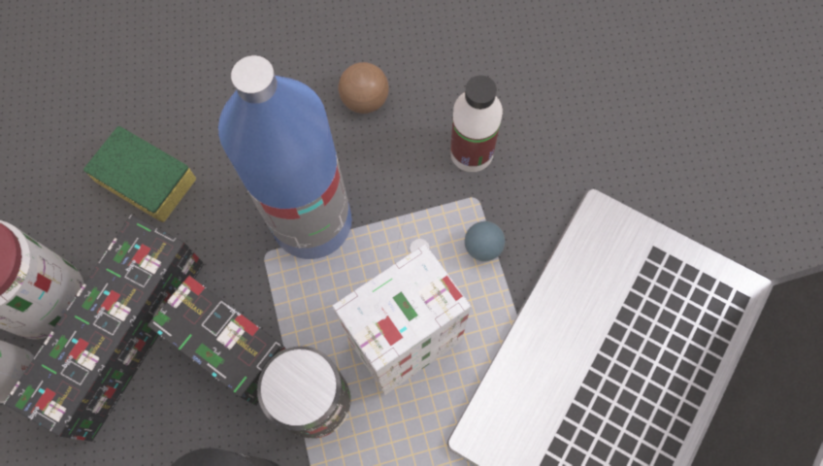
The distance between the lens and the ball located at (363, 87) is 83.5 centimeters.
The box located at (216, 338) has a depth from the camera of 72.5 centimeters.
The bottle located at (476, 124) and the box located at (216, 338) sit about 32.5 centimeters from each other.
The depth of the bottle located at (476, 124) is 75.8 centimeters.
